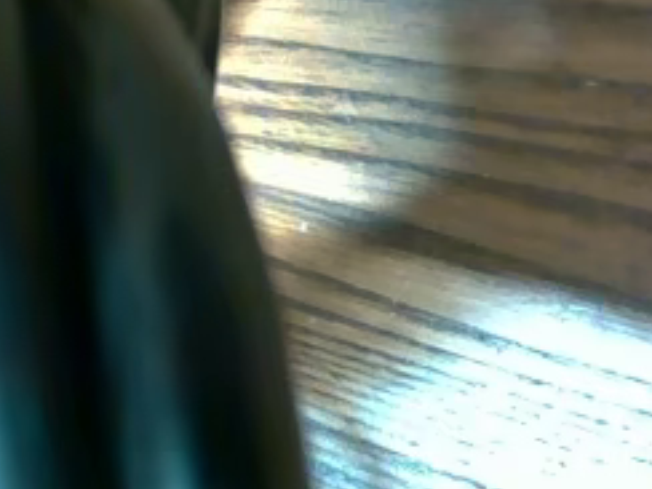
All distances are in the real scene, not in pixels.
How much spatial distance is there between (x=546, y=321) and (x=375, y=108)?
3.2 cm

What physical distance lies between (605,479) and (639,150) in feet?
0.134

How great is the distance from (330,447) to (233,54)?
0.194 feet

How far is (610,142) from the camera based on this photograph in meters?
0.101

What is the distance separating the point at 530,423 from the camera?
0.117 m

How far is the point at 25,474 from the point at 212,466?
1.1 cm

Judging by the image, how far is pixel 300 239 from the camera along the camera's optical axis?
12.3 cm

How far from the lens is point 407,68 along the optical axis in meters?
0.107

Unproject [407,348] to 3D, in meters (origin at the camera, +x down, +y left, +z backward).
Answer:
(0.013, -0.010, -0.122)

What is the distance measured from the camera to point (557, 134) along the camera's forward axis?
4.06 inches

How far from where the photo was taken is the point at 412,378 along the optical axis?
12.3 centimetres

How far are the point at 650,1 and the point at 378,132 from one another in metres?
0.033

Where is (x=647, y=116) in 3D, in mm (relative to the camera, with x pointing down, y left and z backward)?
(-14, -32, -99)

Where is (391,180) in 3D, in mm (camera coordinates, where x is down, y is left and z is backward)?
(-8, -8, -114)

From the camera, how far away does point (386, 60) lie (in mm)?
108

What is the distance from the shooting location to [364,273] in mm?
120

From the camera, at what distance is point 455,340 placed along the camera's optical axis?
0.118 meters
